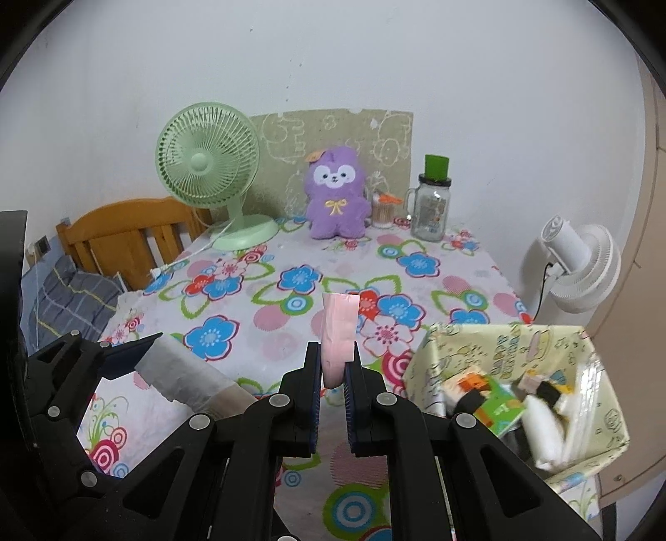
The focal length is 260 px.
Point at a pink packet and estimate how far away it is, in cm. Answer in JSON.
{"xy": [341, 308], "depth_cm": 9.9}
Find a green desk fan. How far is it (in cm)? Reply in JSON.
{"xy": [207, 156], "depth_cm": 37.5}
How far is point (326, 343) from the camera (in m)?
0.101
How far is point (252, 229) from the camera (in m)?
0.569
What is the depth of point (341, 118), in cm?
52.0
